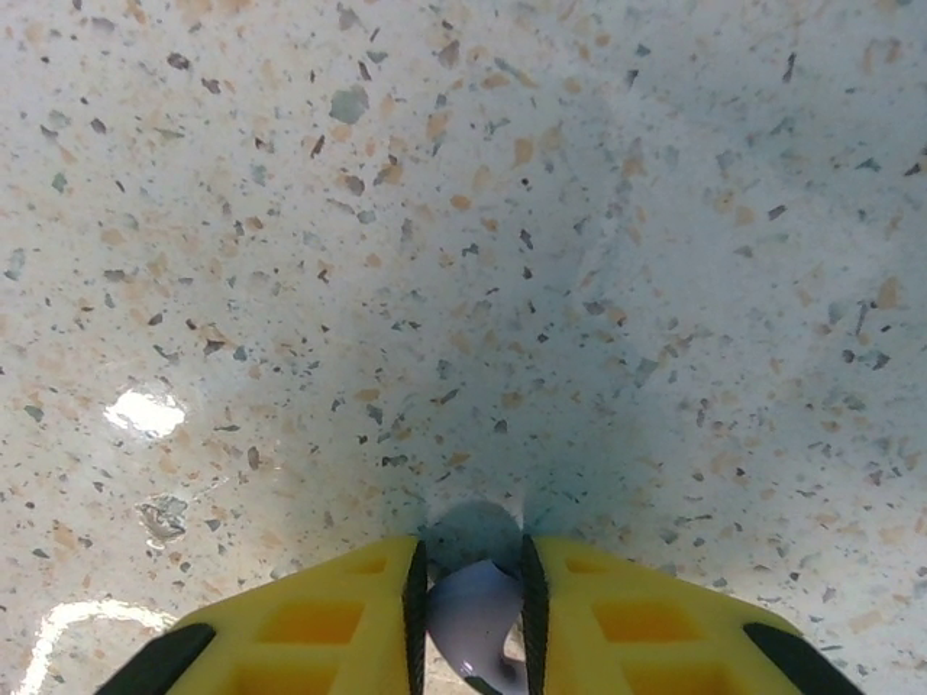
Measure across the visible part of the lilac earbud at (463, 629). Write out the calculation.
Real size ≈ 1.3 cm
Opposite edges: (429, 631), (510, 627)
Size in the image = √((510 − 429)² + (631 − 627)²) = 81 px
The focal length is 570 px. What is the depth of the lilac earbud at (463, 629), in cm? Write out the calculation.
Depth = focal length × real size ÷ size in the image = 570 × 1.3 ÷ 81 = 9.1 cm
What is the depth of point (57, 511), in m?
0.09
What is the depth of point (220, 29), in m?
0.07
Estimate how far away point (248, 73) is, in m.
0.07
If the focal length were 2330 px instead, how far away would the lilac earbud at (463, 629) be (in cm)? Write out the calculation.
Depth = focal length × real size ÷ size in the image = 2330 × 1.3 ÷ 81 = 37.4 cm
